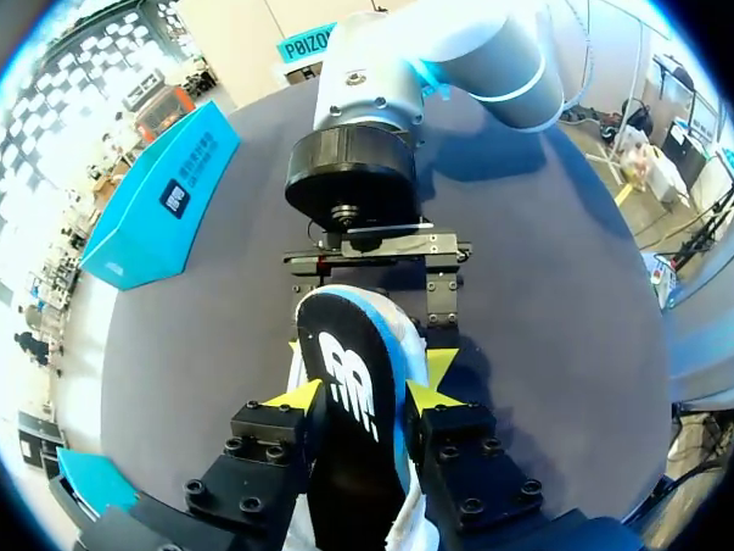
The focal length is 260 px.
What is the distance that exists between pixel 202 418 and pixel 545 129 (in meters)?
0.629

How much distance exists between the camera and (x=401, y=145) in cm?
11.7

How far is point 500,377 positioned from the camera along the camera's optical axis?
17.7cm

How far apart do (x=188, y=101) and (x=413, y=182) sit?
12.342 ft

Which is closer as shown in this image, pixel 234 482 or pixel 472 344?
pixel 234 482

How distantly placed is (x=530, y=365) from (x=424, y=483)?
160mm

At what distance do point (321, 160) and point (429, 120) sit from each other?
0.336 meters

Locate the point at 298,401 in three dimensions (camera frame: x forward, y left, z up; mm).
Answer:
(90, 27, -50)

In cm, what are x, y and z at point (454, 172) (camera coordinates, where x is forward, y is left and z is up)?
(28.5, -10.7, 12.7)

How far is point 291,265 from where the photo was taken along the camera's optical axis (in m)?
0.187

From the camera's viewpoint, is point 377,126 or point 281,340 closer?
point 377,126

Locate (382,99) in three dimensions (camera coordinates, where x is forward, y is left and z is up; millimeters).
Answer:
(153, -12, 126)

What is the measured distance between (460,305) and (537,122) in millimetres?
203

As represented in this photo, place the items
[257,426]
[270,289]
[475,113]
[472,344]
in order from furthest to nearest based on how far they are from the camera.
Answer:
[475,113] > [270,289] > [472,344] > [257,426]

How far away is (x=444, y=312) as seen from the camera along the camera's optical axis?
0.508 feet

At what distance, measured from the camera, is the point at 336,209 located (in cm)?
12.8

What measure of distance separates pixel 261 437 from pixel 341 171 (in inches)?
4.30

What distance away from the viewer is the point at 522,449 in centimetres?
14.3

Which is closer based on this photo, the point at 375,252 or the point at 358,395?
the point at 358,395

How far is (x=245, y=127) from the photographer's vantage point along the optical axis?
0.550 m

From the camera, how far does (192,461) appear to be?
0.196m

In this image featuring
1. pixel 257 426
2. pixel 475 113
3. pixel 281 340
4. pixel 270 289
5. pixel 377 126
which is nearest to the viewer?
pixel 257 426

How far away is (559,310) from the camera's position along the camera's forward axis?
7.29 inches
